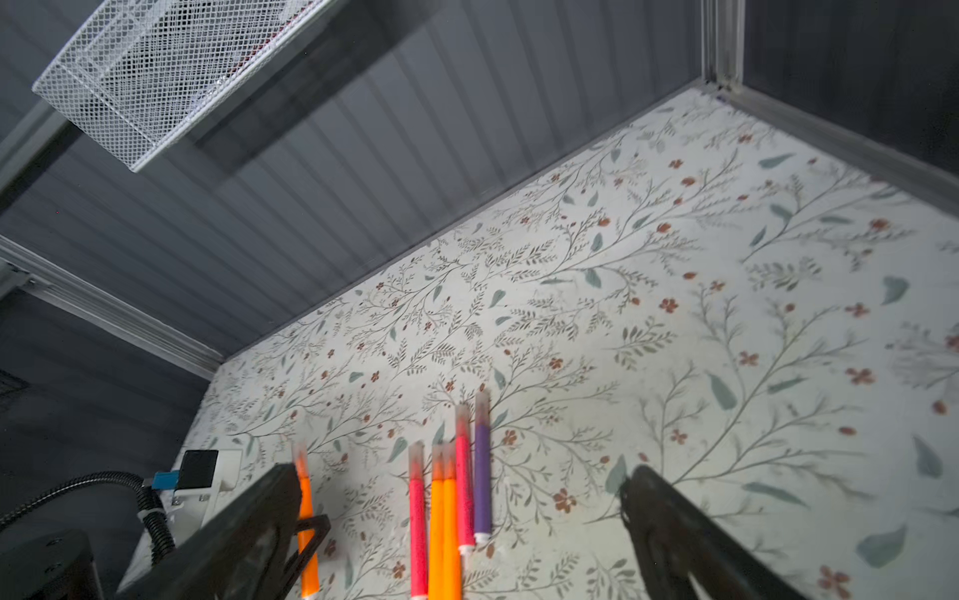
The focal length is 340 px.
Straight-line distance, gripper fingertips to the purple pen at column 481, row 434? About 280 mm straight-line.
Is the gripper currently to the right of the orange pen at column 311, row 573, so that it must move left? Yes.
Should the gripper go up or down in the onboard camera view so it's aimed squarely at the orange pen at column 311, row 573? Down, toward the orange pen at column 311, row 573.
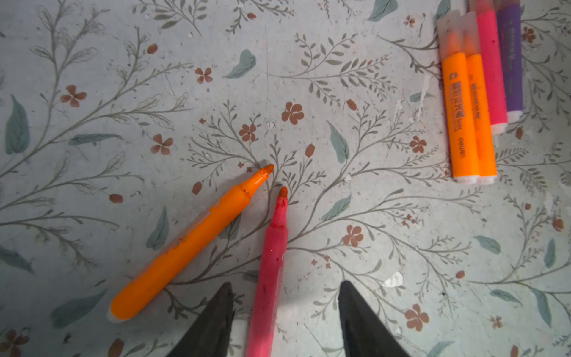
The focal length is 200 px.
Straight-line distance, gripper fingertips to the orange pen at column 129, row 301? About 89 mm straight-line.
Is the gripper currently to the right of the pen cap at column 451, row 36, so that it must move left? No.
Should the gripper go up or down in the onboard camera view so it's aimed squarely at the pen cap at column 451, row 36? Up, toward the pen cap at column 451, row 36.
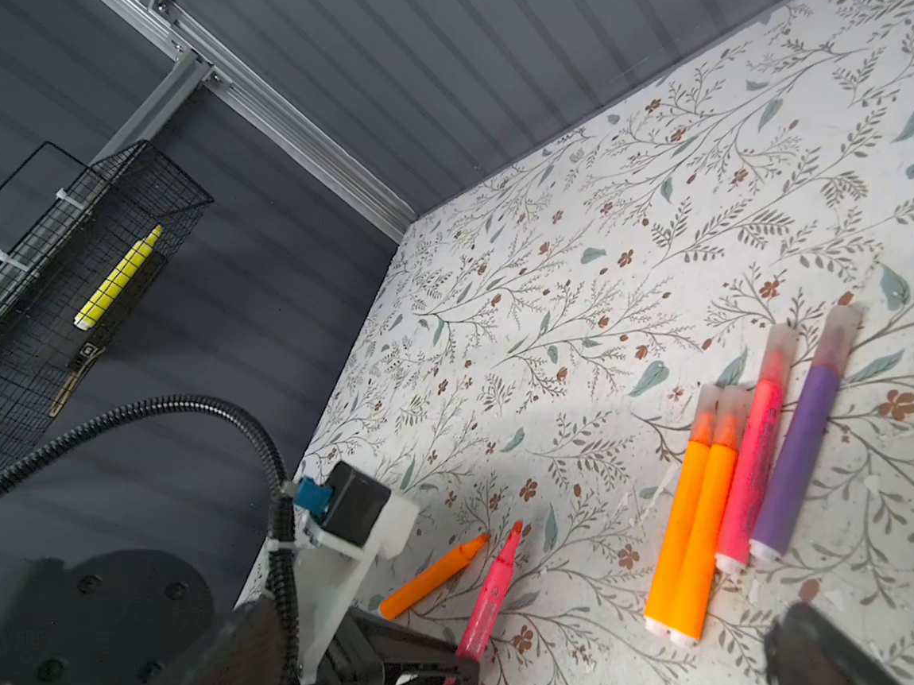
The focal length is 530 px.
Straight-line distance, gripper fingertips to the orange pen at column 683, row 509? About 224 mm straight-line.
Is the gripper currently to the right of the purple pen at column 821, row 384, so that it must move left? No.
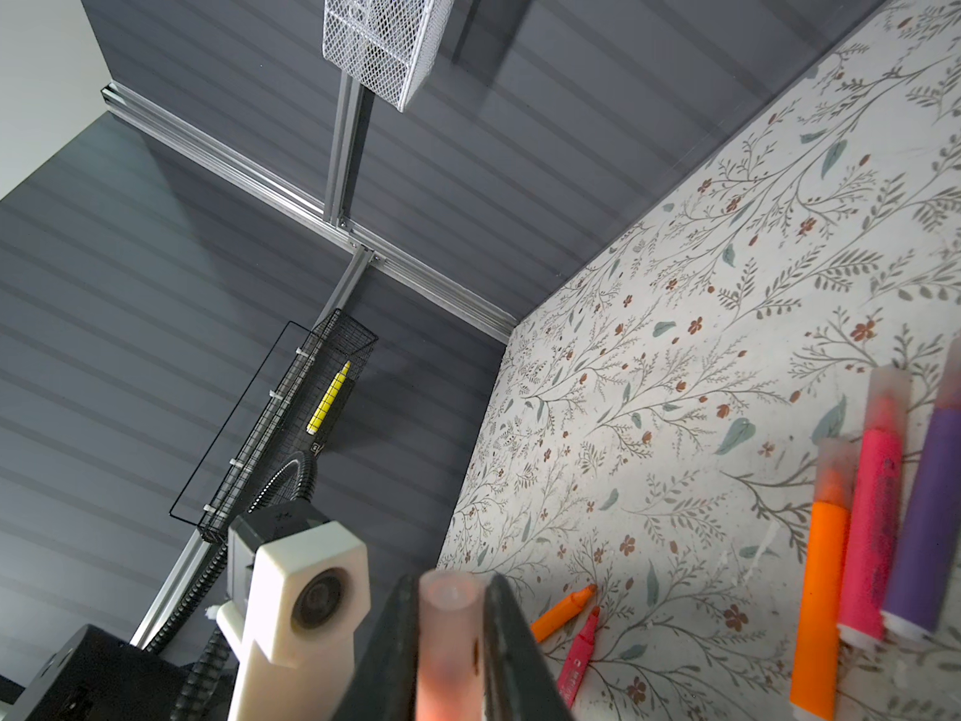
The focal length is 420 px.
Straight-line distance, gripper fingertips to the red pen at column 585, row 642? About 309 mm straight-line.
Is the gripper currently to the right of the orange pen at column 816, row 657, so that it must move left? No.
